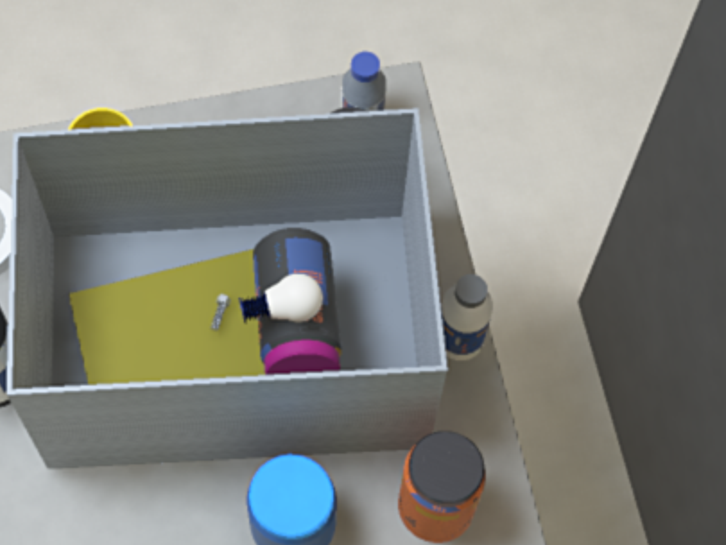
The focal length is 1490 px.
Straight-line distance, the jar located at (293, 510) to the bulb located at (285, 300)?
0.19 m.
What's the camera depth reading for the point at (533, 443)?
2.38 m.
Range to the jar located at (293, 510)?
1.36 m.
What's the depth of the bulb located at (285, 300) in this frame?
1.36 m.
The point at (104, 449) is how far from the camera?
1.42 m.
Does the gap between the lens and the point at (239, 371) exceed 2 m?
No.
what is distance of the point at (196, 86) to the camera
2.64 m.
